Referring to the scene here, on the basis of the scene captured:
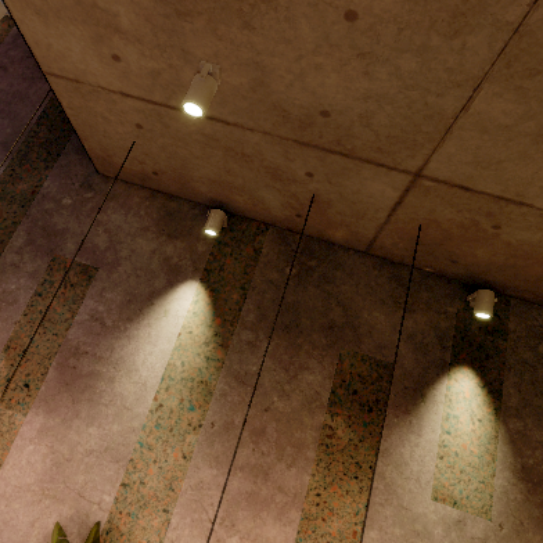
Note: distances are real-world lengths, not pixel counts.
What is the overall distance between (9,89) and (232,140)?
11.4 feet

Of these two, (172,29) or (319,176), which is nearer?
(172,29)

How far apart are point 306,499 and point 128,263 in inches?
106

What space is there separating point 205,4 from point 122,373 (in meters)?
3.13

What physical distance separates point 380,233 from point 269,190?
1.10m

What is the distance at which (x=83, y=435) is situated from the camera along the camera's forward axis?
12.8 ft

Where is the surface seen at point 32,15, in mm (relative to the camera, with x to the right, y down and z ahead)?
(-1607, -1721, 2776)

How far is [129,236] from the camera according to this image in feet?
14.8

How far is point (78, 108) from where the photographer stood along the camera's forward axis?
3.66 metres

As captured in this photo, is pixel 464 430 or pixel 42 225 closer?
pixel 464 430

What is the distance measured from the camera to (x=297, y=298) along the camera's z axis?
443 cm

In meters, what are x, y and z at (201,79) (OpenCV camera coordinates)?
(-0.44, -1.20, 2.65)

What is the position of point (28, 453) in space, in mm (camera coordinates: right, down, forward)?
(-2088, 1542, 3815)

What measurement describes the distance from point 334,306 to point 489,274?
1.46m

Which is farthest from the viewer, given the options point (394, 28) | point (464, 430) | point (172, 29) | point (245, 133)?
point (464, 430)

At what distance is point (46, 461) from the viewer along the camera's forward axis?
3805 millimetres

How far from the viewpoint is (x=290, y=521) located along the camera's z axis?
12.5 ft

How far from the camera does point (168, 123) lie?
137 inches

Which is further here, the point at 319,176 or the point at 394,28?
the point at 319,176

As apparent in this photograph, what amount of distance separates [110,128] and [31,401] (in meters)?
2.54

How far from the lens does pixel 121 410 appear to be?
398 cm

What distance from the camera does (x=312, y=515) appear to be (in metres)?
3.82

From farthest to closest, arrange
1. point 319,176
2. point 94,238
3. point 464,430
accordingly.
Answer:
1. point 94,238
2. point 464,430
3. point 319,176
